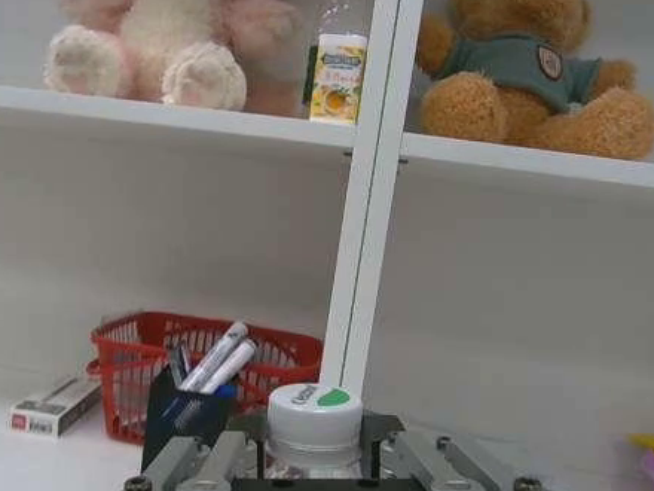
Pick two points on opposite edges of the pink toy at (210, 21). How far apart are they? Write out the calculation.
Real size ≈ 23.0 cm
Edge pixels: (78, 21), (298, 21)
Size in the image = 298 − 78 = 220 px
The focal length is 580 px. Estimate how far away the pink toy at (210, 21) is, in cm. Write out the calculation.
Depth = focal length × real size ÷ size in the image = 580 × 23.0 ÷ 220 = 60.6 cm
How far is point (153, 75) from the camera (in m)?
0.579
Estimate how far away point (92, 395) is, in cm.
70.8
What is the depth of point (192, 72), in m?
0.510
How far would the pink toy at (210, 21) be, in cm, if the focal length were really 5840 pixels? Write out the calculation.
Depth = focal length × real size ÷ size in the image = 5840 × 23.0 ÷ 220 = 610.5 cm
